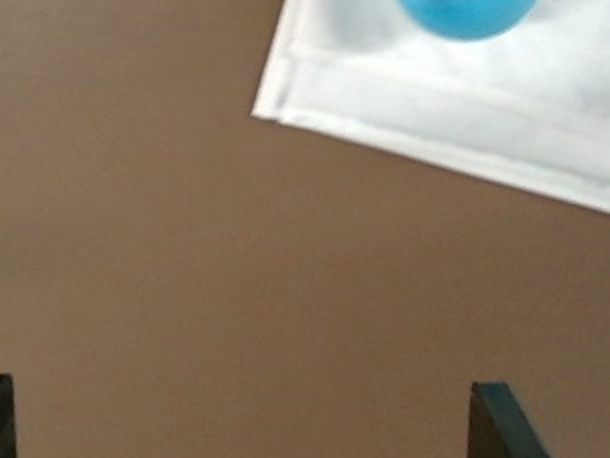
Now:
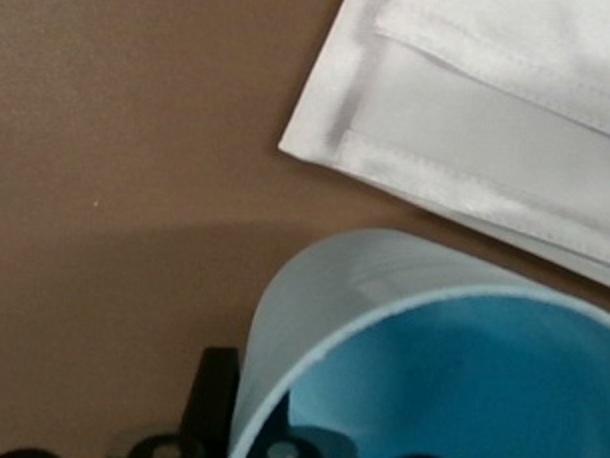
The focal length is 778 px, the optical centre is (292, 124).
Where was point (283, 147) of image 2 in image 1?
[253, 114]
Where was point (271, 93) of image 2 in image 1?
[246, 86]
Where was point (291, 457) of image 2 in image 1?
on the gripper
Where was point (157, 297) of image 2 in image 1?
[205, 192]
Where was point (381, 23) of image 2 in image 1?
[294, 46]
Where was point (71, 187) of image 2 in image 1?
[155, 144]
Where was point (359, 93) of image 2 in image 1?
[289, 81]
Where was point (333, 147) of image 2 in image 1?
[280, 109]
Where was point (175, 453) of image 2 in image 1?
on the gripper
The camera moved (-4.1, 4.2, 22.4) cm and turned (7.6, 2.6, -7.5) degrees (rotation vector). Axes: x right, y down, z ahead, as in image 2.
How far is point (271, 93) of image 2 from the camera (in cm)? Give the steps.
In image 1: (246, 86)
Lens distortion: small
Corrected for the turn = (246, 86) rotated by (-7.6, -2.6, 7.5) degrees = (209, 181)
Shift in y = 181 - 93 = 88 px
Pixels from centre = 181 - 124 = 57 px
Depth = (focal length * move down - pixels from centre * move ahead) / shift = (778 * 4.2 - 57 * 22.4) / 88 = (3267.6 - 1276.8) / 88 = 1990.8 / 88 = 22.6 cm
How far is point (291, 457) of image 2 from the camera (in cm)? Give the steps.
In image 1: it moves with the camera, so can't triangulate
Depth by eye ~ 11.8 cm
